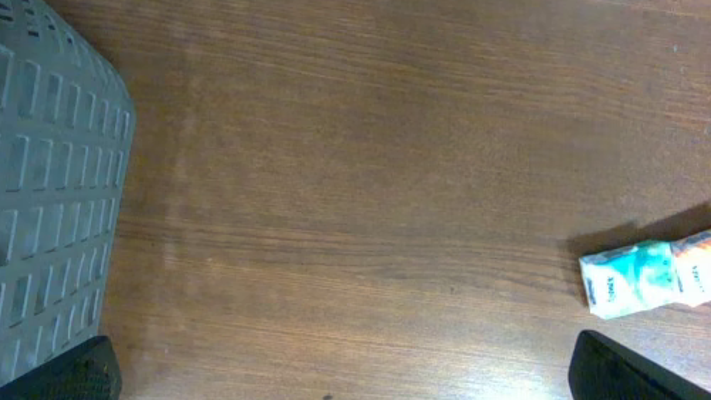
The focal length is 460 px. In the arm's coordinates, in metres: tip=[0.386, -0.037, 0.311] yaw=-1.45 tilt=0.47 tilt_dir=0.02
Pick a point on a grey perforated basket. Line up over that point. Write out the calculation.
Grey perforated basket: pixel (13, 103)
Going straight down, the gripper lands at: (329, 237)
Gap right in the picture ≈ -0.149 m
Gap up in the picture ≈ 0.076 m
Picture right, in the arm's axes = (cos(yaw), sin(yaw)) = (cos(-1.45), sin(-1.45)) = (0.121, -0.993)
Picture up, in the arm's axes = (-sin(yaw), cos(yaw)) = (0.993, 0.121)
Move = gap right * picture right + gap up * picture up = -0.149 * (0.121, -0.993) + 0.076 * (0.993, 0.121) = (0.057, 0.157) m
Goal = tip + move = (0.386, -0.037) + (0.057, 0.157) = (0.443, 0.120) m
Distance to move = sqrt(0.057^2 + 0.157^2) = 0.167 m
Lined up before the move (within 0.02 m)? 0.167 >= 0.02, so no
